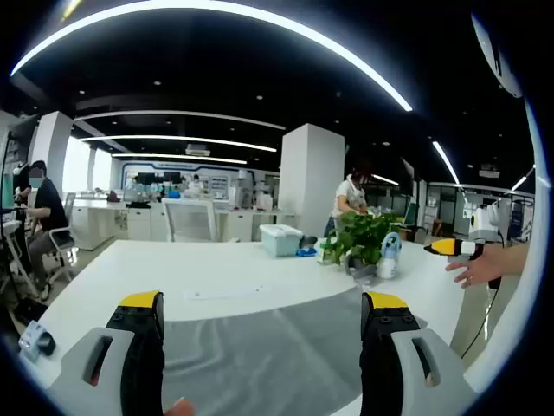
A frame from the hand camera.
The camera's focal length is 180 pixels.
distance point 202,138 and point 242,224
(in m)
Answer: 3.38 m
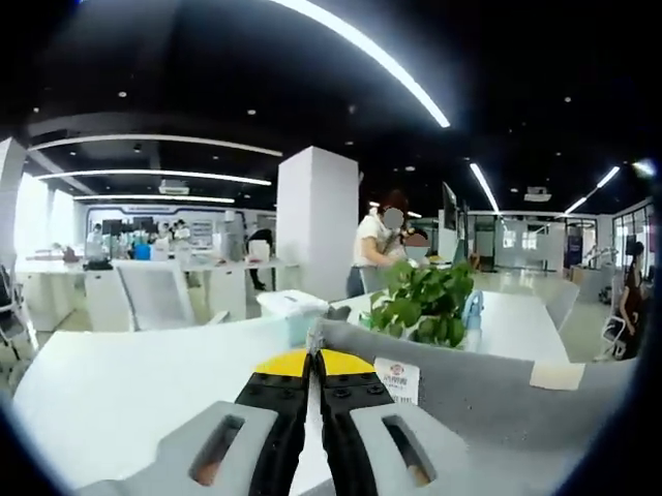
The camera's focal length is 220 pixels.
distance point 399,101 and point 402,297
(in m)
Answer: 2.68 m
